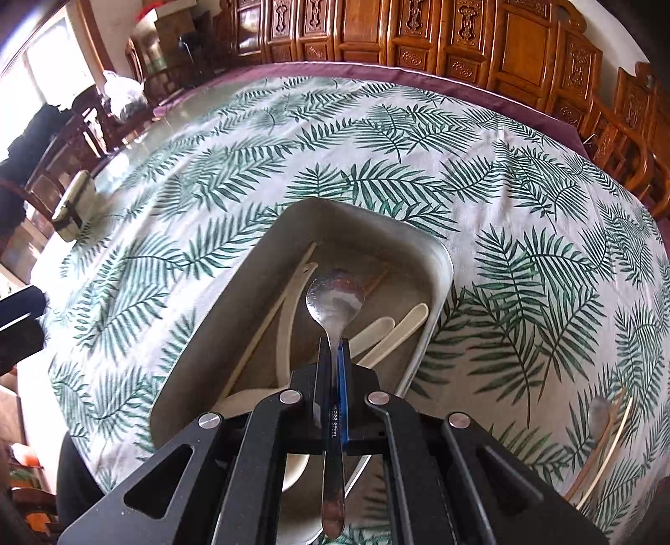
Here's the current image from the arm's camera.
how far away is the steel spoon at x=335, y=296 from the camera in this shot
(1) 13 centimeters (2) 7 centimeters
(1)
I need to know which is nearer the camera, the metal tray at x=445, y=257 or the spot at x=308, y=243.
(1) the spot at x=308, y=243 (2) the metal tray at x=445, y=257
(2)
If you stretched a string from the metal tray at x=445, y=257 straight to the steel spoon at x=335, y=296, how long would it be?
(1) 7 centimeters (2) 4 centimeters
(1)
